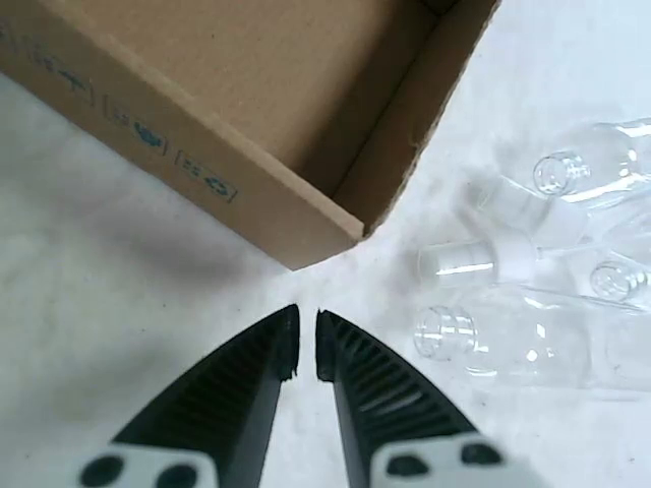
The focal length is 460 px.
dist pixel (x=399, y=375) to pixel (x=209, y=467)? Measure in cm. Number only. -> 4.5
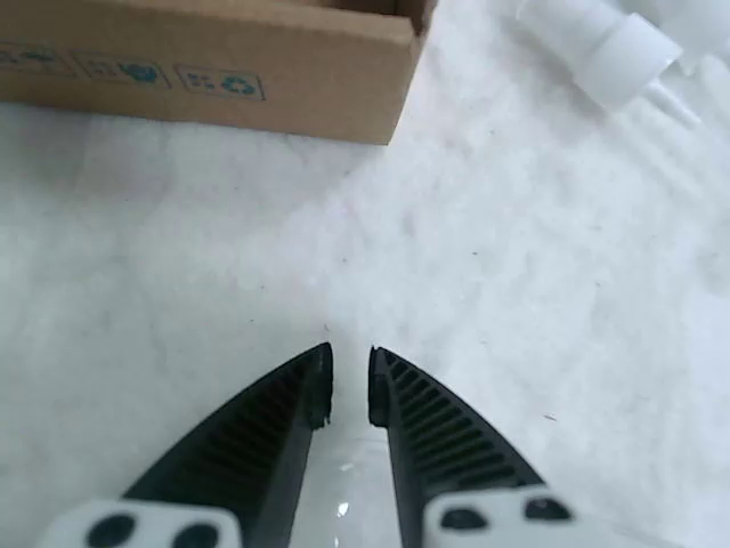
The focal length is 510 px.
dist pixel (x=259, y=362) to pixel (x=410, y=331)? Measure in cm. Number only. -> 4.6
